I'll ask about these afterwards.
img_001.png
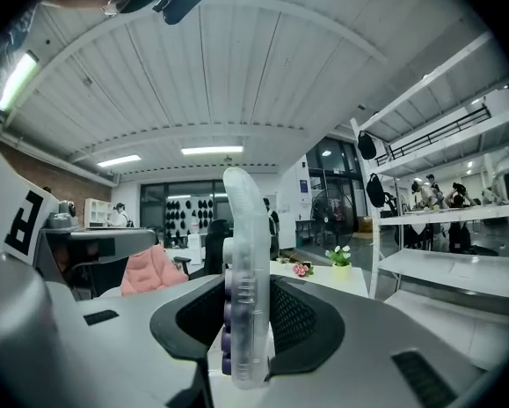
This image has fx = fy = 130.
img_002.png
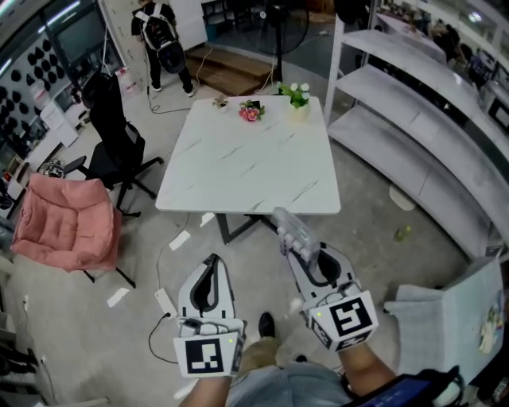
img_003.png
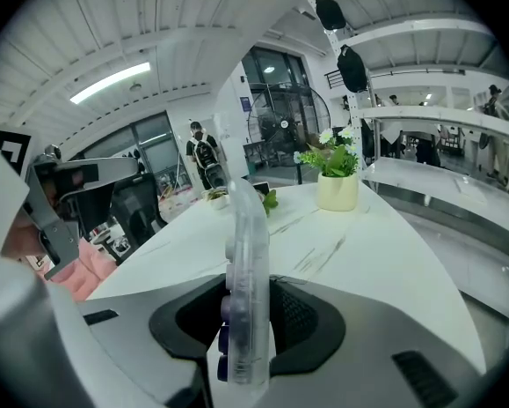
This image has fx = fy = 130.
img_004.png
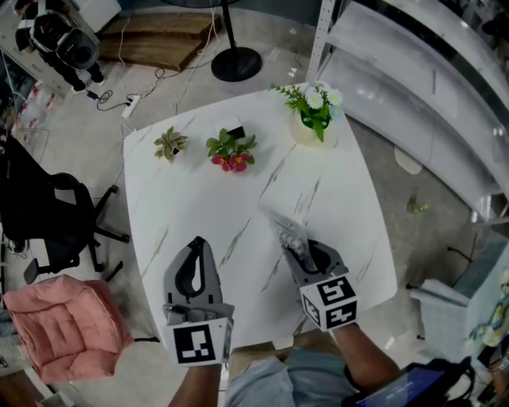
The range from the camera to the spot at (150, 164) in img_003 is 2.74 m.
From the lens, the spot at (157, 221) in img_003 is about 0.97 m away.
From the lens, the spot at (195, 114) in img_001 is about 1.87 m away.
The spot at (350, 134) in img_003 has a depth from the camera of 0.23 m.
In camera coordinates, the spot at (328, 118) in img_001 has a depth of 1.92 m.
